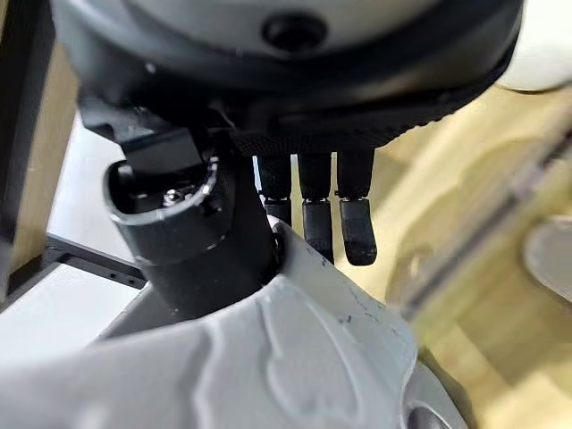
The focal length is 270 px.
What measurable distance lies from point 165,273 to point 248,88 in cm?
4.4

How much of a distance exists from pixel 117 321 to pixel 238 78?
0.194ft

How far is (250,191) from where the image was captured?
67 mm

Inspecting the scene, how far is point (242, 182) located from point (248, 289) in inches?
1.17

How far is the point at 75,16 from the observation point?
4.0 cm

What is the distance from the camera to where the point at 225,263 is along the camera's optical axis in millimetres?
65

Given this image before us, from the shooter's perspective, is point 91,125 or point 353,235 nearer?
point 91,125

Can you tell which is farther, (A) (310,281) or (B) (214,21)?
(A) (310,281)

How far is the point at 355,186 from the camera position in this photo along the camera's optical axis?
0.147 metres

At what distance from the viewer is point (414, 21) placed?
1.48 inches

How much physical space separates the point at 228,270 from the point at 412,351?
0.067 meters

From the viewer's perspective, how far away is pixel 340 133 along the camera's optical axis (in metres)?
0.069

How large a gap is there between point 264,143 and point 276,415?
0.198ft

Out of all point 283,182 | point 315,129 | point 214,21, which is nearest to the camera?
point 214,21

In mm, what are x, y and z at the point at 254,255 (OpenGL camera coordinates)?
(-8, -8, -70)

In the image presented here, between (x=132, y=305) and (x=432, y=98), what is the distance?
0.082 meters

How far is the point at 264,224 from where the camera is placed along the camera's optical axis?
73 mm

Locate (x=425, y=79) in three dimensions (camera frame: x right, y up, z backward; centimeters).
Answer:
(2.5, 2.6, -4.8)

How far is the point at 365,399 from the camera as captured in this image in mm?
67

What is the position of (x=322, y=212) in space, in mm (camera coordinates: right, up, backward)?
(22, 7, -161)

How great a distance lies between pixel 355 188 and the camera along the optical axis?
14.8 cm

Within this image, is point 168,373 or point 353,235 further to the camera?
point 353,235

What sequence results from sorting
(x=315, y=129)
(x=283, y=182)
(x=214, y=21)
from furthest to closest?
(x=283, y=182), (x=315, y=129), (x=214, y=21)
